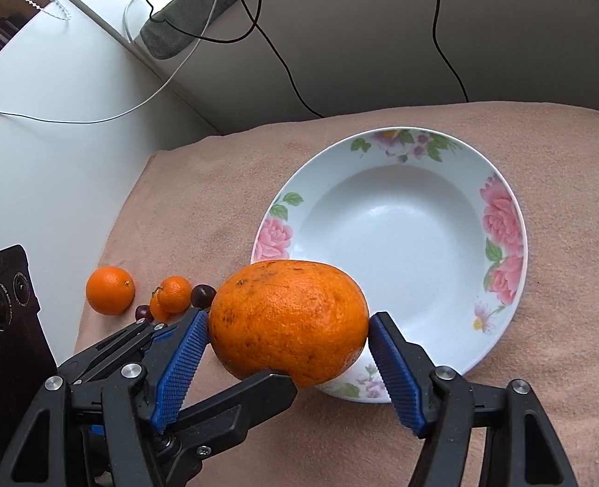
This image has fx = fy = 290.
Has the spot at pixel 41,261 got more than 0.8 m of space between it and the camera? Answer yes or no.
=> No.
